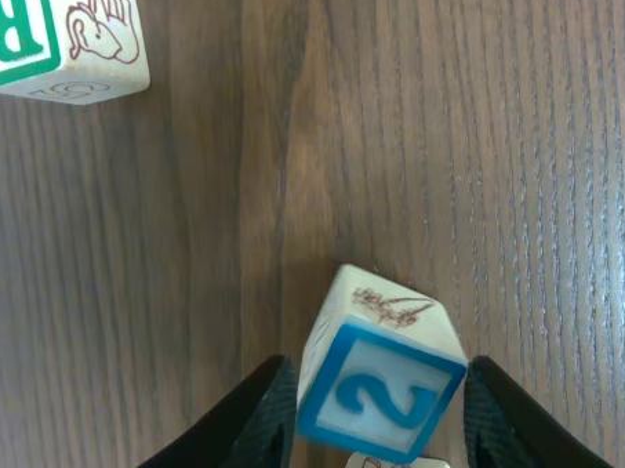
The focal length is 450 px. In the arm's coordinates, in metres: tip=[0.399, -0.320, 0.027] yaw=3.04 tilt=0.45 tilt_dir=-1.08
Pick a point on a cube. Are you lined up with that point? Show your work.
Cube: pixel (48, 20)
Going straight down, the gripper lands at: (372, 378)
Offset right in the picture ~ -0.086 m
Offset up in the picture ~ 0.082 m
Picture right, in the arm's axes = (cos(yaw), sin(yaw)) = (cos(3.04), sin(3.04)) = (-0.995, 0.101)
Picture up, in the arm's axes = (-sin(yaw), cos(yaw)) = (-0.101, -0.995)
Move = offset right * picture right + offset up * picture up = -0.086 * (-0.995, 0.101) + 0.082 * (-0.101, -0.995) = (0.077, -0.090) m
Goal = tip + move = (0.399, -0.320) + (0.077, -0.090) = (0.476, -0.410) m
Distance to move = sqrt(0.077**2 + (-0.090)**2) = 0.118 m
Lined up (within 0.02 m)? 0.118 >= 0.02, so no
